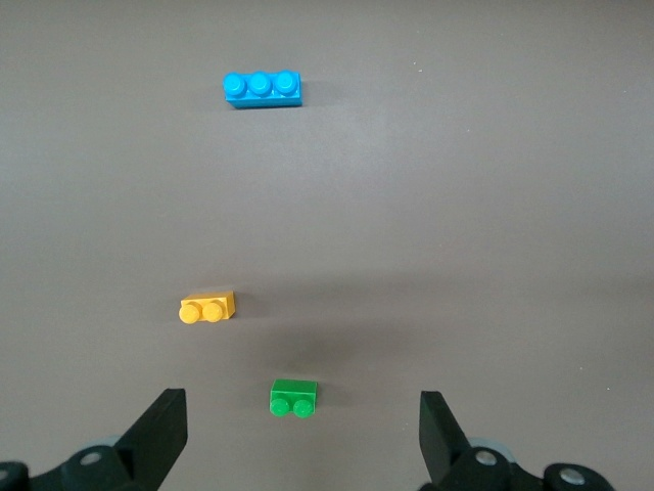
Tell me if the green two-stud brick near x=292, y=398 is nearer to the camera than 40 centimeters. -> no
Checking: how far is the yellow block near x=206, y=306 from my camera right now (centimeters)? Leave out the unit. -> 51
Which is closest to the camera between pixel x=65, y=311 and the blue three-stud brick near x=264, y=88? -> blue three-stud brick near x=264, y=88
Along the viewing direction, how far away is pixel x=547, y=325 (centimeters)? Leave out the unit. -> 57
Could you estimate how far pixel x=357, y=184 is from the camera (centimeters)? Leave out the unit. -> 55
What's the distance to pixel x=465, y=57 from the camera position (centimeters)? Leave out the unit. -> 52
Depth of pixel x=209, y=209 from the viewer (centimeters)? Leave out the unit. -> 56
